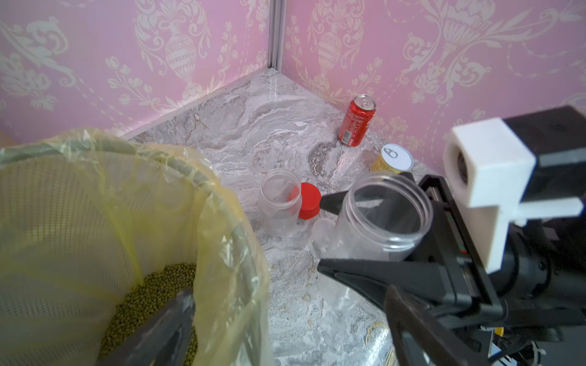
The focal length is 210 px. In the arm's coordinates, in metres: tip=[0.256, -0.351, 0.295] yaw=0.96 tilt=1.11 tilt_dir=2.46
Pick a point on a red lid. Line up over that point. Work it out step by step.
Red lid: pixel (310, 192)
Spot straight below the gripper: (266, 328)
Gap right in the image ≈ 0.077 m
Gap up in the image ≈ 0.220 m
Image right, in the arm's axes = (cos(yaw), sin(yaw)) = (cos(0.96), sin(0.96)) = (0.574, 0.819)
Image up, in the arm's axes = (-sin(yaw), cos(yaw)) = (-0.819, 0.574)
Move = gap right × image right + gap up × image up = 0.077 × (0.574, 0.819) + 0.220 × (-0.819, 0.574) = (-0.136, 0.189) m
Goal = tip + move = (0.256, -0.351) + (-0.136, 0.189) = (0.120, -0.162) m
Distance to move = √((-0.136)² + 0.189²) = 0.233 m
Already lined up (within 0.02 m)? 0.233 ≥ 0.02, so no
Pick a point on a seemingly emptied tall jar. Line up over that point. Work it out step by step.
Seemingly emptied tall jar: pixel (281, 207)
Spot straight below the gripper: (266, 328)
Gap right in the image ≈ 0.010 m
Gap up in the image ≈ 0.134 m
Image right, in the arm's axes = (cos(yaw), sin(yaw)) = (cos(0.96), sin(0.96)) = (0.574, 0.819)
Image up, in the arm's axes = (-sin(yaw), cos(yaw)) = (-0.819, 0.574)
Move = gap right × image right + gap up × image up = 0.010 × (0.574, 0.819) + 0.134 × (-0.819, 0.574) = (-0.104, 0.085) m
Goal = tip + move = (0.256, -0.351) + (-0.104, 0.085) = (0.152, -0.266) m
Distance to move = √((-0.104)² + 0.085²) = 0.134 m
Already lined up (within 0.02 m)? 0.134 ≥ 0.02, so no
